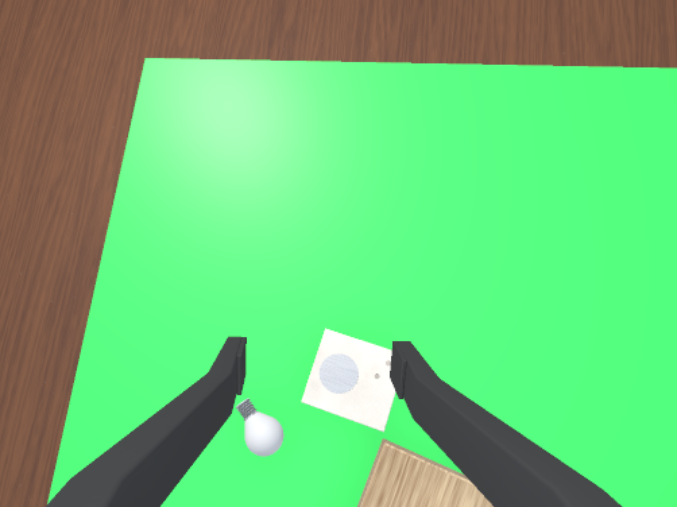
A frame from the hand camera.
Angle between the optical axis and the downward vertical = 16 deg
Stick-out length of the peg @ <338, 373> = 6 mm
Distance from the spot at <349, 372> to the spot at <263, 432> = 83 mm
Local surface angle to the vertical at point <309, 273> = 90 deg
